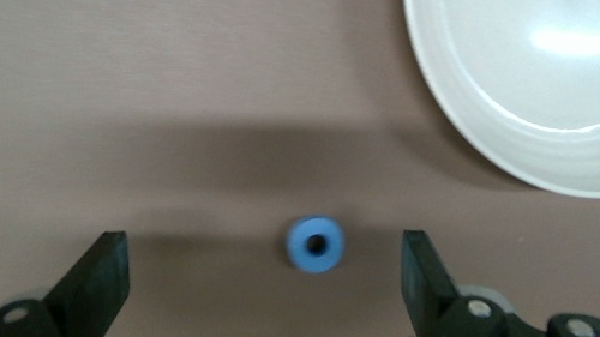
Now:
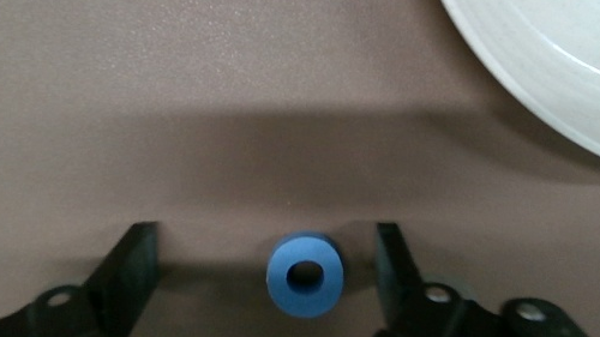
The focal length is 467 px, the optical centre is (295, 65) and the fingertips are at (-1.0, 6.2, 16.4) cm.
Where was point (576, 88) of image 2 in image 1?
[500, 127]
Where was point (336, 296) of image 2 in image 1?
[337, 257]
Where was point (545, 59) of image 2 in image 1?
[481, 106]
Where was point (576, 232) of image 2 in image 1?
[492, 222]
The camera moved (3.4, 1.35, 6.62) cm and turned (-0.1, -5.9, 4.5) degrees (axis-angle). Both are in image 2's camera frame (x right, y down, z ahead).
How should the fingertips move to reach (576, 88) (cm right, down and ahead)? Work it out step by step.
Same point in image 1: (500, 127)
Lens distortion: small
Corrected for the turn = (500, 127) rotated by (0.1, 5.9, -4.5) degrees = (565, 110)
Disparity in y = 110 - 88 = 22 px
Pixels from centre = 110 - 65 = 45 px
Depth = (focal length * move down - pixels from centre * move ahead) / disparity = (467 * 1.35 - 45 * 6.62) / 22 = (630.45 - 297.9) / 22 = 332.55 / 22 = 15.1 cm
Right of the camera = (x - centre x) * depth / focal length = (576 - 295) * 15.1 / 467 = 9.1 cm
Down from the camera = (y - centre y) * depth / focal length = (88 - 65) * 15.1 / 467 = 0.7 cm
From the fingertips = (right, down, depth) - fingertips = (9.1, 0.7, 15.1) - (-1.0, 6.2, 16.4) = (10.1, -5.5, -1.3) cm
Would closing now pinch that exact spot? no
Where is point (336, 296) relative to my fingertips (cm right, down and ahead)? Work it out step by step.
Same point in image 1: (337, 257)
Lens distortion: small
Corrected for the turn = (337, 257) rotated by (0.1, 5.9, -4.5) degrees = (401, 253)
Disparity in x = 401 - 336 = 65 px
Pixels from centre = 401 - 295 = 106 px
Depth = (focal length * move right - pixels from centre * move ahead) / disparity = (467 * 3.4 - 106 * 6.62) / 65 = (1587.8 - 701.72) / 65 = 886.08 / 65 = 13.6 cm
Right of the camera = (x - centre x) * depth / focal length = (336 - 295) * 13.6 / 467 = 1.2 cm
Down from the camera = (y - centre y) * depth / focal length = (296 - 65) * 13.6 / 467 = 6.7 cm
From the fingertips = (right, down, depth) - fingertips = (1.2, 6.7, 13.6) - (-1.0, 6.2, 16.4) = (2.2, 0.5, -2.8) cm
Would closing now pinch that exact spot? maybe
